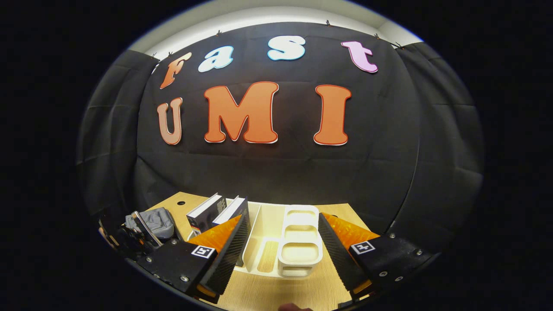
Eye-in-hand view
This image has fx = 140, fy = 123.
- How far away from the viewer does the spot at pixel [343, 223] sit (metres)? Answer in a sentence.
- The spot at pixel [343, 223] lies at roughly 0.111 m from the camera.
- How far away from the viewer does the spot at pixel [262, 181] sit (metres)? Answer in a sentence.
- The spot at pixel [262, 181] lies at roughly 0.673 m from the camera.
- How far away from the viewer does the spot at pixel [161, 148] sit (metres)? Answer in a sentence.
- The spot at pixel [161, 148] lies at roughly 0.666 m from the camera.
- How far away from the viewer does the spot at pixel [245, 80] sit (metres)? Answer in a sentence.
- The spot at pixel [245, 80] lies at roughly 0.505 m from the camera.
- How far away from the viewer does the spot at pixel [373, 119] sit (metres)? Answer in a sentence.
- The spot at pixel [373, 119] lies at roughly 0.514 m from the camera.
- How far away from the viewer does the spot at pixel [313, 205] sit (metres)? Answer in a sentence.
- The spot at pixel [313, 205] lies at roughly 0.705 m from the camera.
